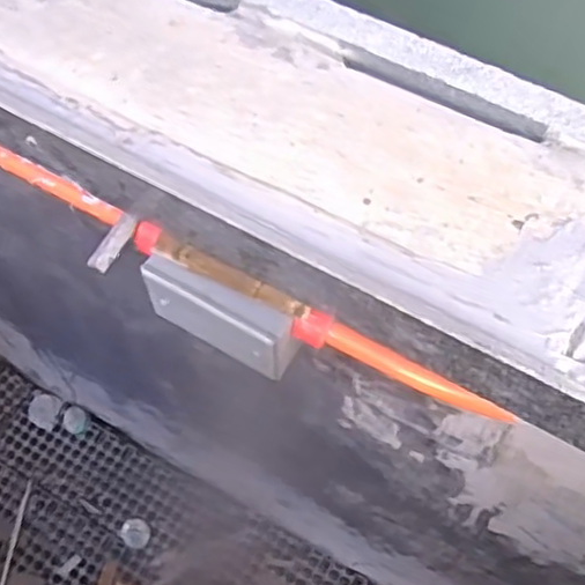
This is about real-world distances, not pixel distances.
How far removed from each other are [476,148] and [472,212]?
58 millimetres

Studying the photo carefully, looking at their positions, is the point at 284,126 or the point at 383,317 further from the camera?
the point at 284,126

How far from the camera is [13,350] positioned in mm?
1533

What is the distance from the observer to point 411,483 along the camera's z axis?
811mm

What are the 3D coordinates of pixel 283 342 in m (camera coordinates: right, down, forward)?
(-0.006, 0.037, 0.541)

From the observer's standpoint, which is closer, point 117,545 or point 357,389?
point 357,389

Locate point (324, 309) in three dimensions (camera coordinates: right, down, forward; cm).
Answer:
(2.2, 1.2, 51.4)

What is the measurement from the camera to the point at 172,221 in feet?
1.825

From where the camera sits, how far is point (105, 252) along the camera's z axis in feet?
1.827

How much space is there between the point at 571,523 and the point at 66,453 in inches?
47.45

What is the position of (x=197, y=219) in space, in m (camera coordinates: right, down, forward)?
(-0.068, -0.052, 0.529)

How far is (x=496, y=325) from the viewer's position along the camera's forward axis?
45.9cm

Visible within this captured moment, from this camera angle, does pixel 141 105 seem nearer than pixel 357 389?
Yes

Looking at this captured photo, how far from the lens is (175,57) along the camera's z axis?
587 millimetres

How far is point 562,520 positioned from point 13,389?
1316 millimetres

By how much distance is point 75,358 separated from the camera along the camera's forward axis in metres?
1.360

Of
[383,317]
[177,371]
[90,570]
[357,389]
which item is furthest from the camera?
[90,570]

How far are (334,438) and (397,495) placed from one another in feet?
0.436

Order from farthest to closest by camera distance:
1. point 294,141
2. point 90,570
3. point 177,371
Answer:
1. point 90,570
2. point 177,371
3. point 294,141

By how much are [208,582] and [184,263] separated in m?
1.037

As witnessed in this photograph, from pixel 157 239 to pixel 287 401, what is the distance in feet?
0.964

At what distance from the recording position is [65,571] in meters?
1.472

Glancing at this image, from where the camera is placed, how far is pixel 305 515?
143.1cm
